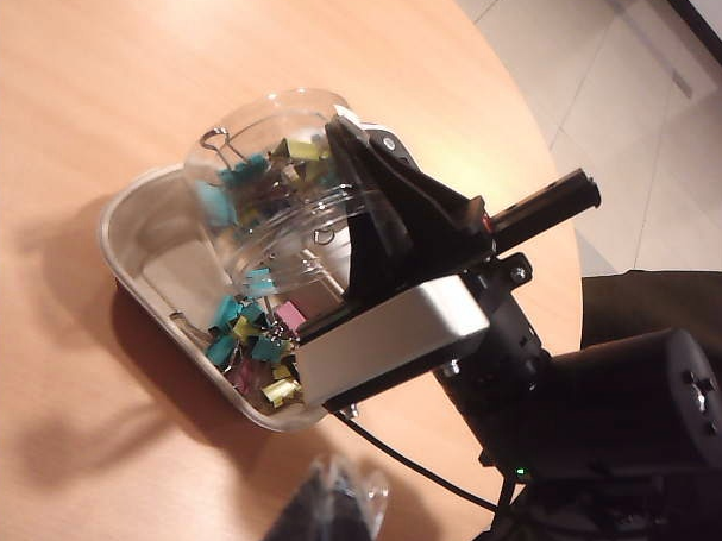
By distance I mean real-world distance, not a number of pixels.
> Can you measure the spot at (688, 8) to the spot at (572, 377)? Reply in plain English.
approx 4.62m
> Taking the spot at (447, 358) as the reference, how far behind it is the spot at (564, 340) in depth? Reply in plain English.
Roughly 0.41m farther from the camera.
> Verify: the spot at (653, 139) has smaller depth from the camera than the spot at (43, 196).
nope
> Which is more close to camera, the spot at (572, 377) or the spot at (621, 253)? Reply in plain English.
The spot at (572, 377), by the look of it.
> How far away does the spot at (688, 8) sit from the point where this was shot? Reply in plain English.
It's 3.80m away.
> Give the 3D distance separating the spot at (43, 196) and the spot at (621, 253). Reply in plain English.
2.30m or so.
